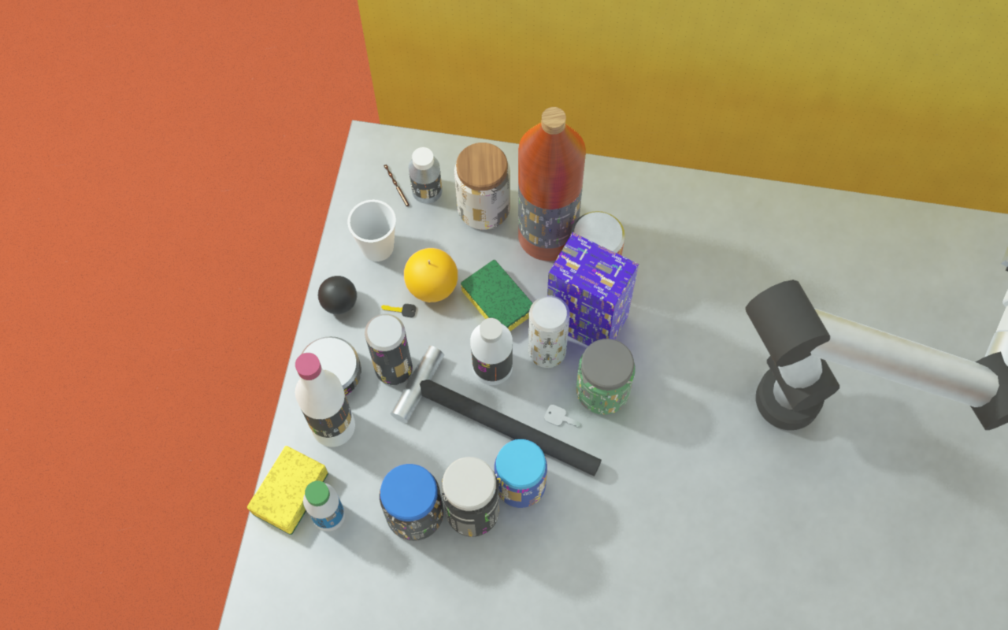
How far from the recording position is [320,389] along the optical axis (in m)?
1.52

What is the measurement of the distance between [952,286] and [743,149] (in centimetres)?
43.5

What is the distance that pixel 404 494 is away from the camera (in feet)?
5.06

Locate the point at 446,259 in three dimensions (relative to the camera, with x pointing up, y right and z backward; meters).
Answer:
(0.078, -0.080, -1.725)

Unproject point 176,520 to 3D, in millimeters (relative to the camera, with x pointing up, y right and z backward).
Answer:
(-393, -624, -2345)

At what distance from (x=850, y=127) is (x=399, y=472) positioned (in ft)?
3.01

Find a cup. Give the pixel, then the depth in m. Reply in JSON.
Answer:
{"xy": [373, 227], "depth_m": 1.797}

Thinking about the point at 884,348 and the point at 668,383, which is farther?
the point at 668,383

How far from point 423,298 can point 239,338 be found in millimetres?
880

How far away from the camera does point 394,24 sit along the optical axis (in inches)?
74.48

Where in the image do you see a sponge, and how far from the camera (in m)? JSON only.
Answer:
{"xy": [497, 295], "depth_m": 1.742}

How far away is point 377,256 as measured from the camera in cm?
177.5

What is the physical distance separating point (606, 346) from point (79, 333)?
1332 mm

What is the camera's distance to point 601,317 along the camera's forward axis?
1.63 m

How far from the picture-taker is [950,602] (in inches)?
62.51

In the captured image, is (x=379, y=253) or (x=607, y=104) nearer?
(x=379, y=253)

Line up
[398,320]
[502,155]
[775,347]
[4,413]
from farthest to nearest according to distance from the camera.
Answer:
[4,413], [502,155], [398,320], [775,347]

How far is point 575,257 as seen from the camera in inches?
63.25

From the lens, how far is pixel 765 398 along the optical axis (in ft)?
5.47
